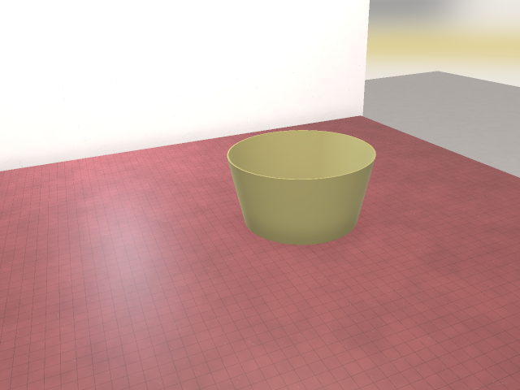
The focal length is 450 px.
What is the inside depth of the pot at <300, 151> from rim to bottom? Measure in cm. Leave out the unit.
11.4
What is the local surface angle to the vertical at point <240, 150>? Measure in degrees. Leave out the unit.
10
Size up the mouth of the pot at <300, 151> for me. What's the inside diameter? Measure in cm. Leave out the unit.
23.3
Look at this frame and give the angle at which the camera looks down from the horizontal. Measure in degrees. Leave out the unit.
25
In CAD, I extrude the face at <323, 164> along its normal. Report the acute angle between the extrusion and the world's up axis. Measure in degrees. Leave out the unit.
79
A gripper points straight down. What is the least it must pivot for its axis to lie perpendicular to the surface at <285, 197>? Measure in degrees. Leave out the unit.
79
